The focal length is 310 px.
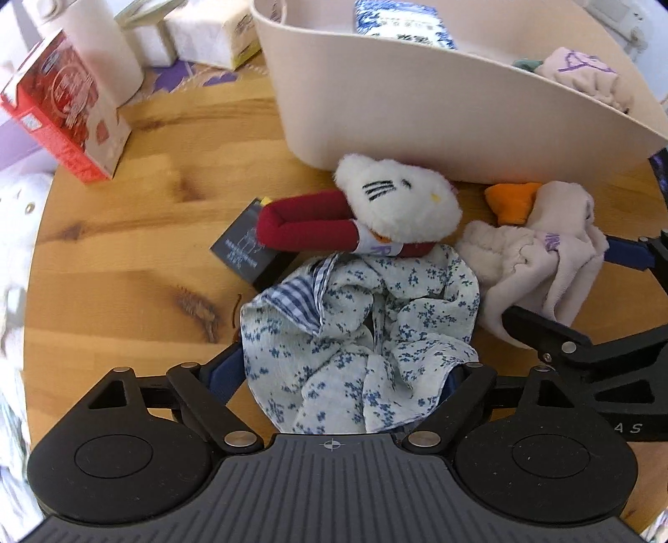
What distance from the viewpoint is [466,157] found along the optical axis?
0.156m

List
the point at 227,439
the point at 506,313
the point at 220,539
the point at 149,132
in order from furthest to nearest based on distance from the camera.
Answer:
the point at 149,132 > the point at 506,313 > the point at 227,439 > the point at 220,539

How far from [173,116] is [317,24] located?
0.501 feet

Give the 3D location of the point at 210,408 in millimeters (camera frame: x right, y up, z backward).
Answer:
(-33, -33, -74)

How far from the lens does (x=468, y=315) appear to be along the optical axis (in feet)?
0.476

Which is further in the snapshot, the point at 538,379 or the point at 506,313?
the point at 506,313

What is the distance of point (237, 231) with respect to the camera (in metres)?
0.171

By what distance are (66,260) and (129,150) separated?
0.100m

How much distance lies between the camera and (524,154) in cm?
14.3

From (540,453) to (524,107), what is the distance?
13.6 cm

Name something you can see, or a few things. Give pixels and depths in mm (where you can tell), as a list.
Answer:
- beige tub (417, 109): 122 mm
- crumpled blue-flowered cloth (358, 334)
- red carton (62, 109)
- small dark box (246, 250): 169 mm

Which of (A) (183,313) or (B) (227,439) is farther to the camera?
(A) (183,313)

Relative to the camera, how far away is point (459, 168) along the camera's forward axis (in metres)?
0.168

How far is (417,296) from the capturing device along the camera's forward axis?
0.492 ft

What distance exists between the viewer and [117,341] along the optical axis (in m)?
0.165

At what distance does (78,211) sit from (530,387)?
29.4cm

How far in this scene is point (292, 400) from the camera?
0.440ft

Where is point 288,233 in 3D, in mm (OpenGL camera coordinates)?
(-21, 23, -145)
